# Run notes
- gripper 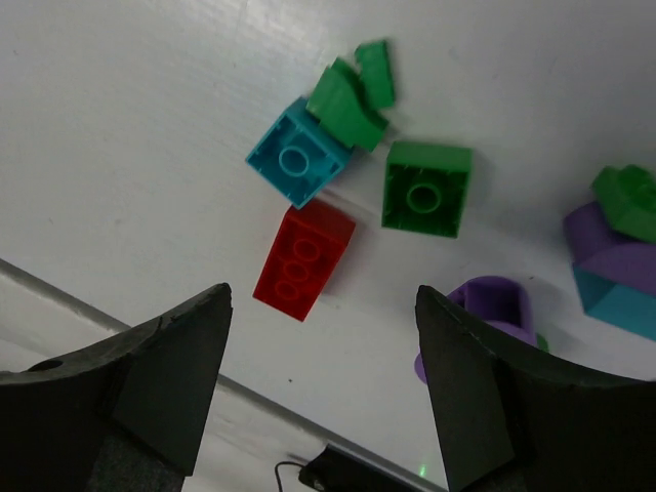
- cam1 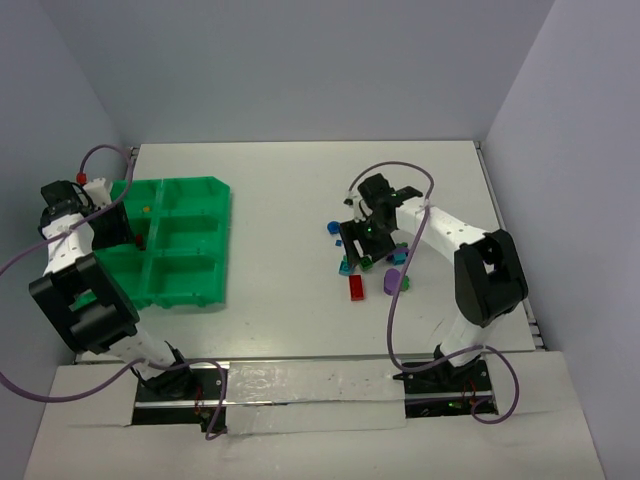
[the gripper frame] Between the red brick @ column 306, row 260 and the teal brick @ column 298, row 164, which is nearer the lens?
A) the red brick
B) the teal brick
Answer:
B)
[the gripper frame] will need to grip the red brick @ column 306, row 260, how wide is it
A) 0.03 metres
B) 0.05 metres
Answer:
A)
